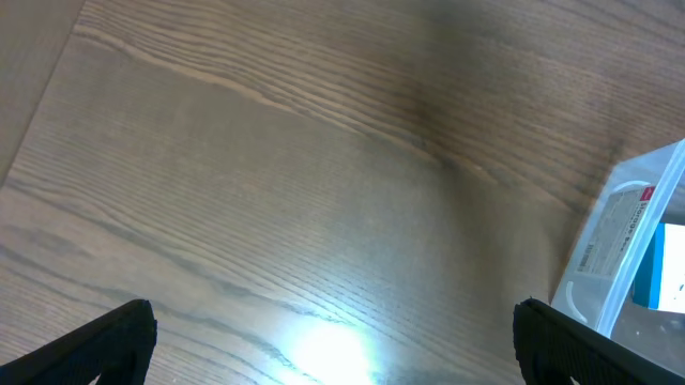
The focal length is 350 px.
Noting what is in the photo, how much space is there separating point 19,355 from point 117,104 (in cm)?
29.2

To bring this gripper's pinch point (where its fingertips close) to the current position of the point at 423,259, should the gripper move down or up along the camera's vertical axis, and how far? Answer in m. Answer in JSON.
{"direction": "down", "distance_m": 0.032}

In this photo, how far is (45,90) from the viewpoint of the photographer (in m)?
0.403

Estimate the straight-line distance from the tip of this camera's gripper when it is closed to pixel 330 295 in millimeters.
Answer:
265

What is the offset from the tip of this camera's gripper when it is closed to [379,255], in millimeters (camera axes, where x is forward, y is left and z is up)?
(255, -37, -29)

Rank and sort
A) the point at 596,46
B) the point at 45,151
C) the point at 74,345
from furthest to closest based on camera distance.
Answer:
the point at 45,151 > the point at 596,46 > the point at 74,345

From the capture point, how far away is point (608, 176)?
13.37 inches

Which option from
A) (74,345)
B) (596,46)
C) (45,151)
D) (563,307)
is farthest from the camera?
(45,151)

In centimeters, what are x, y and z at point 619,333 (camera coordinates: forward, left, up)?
(32.3, -25.9, -13.2)

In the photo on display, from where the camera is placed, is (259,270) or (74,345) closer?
(74,345)

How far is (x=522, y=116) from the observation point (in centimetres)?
35.3

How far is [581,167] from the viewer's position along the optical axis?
34.3 centimetres

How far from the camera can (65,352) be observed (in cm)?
6.4

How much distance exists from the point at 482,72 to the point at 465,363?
11.55 inches

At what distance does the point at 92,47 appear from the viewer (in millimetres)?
404

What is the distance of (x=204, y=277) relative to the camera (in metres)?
0.364

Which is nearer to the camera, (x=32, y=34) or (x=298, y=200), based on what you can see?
(x=298, y=200)

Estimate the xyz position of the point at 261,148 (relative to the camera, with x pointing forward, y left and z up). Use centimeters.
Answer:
(37.3, 8.8, 4.8)

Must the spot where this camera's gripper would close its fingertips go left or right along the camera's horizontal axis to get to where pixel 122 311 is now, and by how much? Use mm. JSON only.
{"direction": "left", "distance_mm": 51}

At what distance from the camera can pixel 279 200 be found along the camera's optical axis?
1.199 feet

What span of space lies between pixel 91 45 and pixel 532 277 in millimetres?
549

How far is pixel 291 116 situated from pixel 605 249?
31.5cm

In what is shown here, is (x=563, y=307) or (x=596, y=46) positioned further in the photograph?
(x=596, y=46)

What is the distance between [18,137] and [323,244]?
37.8 cm

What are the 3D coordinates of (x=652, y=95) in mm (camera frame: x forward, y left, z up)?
(344, -308, 98)

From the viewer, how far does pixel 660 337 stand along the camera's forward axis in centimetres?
31.9

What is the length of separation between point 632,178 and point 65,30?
0.621 meters
